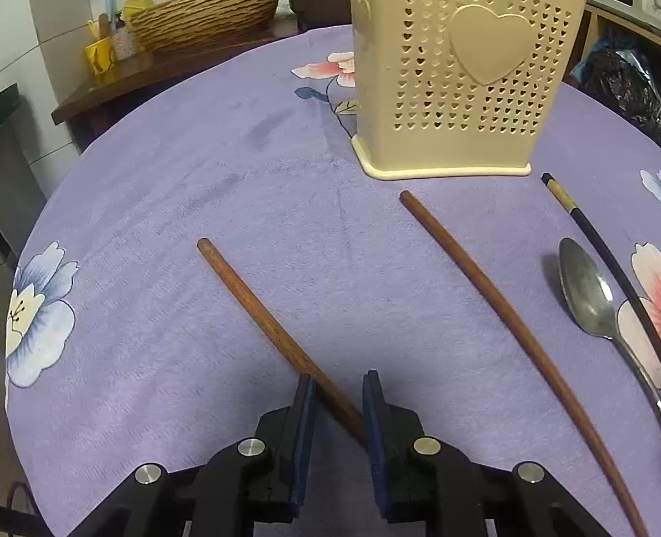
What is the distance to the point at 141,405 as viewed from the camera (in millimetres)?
121

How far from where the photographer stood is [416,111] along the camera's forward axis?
0.18m

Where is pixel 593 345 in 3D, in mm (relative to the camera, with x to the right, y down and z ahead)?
(132, 36, 131)

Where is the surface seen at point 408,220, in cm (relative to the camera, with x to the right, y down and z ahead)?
(4.4, -2.8, 18.8)

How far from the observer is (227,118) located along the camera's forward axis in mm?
286

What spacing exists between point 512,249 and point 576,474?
124 mm

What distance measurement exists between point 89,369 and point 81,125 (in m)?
0.84

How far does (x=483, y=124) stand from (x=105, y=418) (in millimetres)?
262

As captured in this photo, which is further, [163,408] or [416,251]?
[416,251]

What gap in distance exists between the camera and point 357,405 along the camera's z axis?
0.12m

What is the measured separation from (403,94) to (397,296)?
0.11 m

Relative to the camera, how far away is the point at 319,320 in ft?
0.48

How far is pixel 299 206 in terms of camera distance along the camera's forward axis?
0.20 meters

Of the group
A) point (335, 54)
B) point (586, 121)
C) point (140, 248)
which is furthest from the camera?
point (335, 54)

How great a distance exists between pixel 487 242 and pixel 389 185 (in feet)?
0.23

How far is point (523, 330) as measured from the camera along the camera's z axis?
13.5 centimetres

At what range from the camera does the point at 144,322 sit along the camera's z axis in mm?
147

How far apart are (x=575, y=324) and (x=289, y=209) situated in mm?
169

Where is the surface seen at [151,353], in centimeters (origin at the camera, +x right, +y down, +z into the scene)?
(-8.2, 3.7, 13.7)

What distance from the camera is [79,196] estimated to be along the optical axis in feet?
0.75

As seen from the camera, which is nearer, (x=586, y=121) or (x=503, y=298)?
(x=503, y=298)

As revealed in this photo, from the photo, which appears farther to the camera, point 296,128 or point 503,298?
point 296,128

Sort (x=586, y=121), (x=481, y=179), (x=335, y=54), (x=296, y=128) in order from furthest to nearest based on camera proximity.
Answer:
(x=335, y=54), (x=586, y=121), (x=296, y=128), (x=481, y=179)
